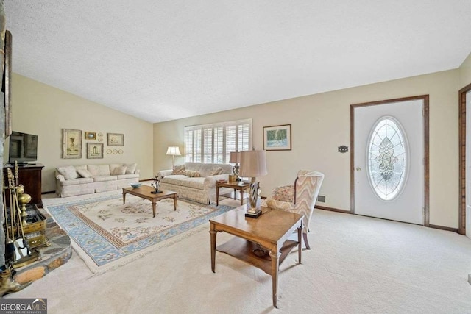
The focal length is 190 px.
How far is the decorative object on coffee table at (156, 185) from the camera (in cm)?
384.4
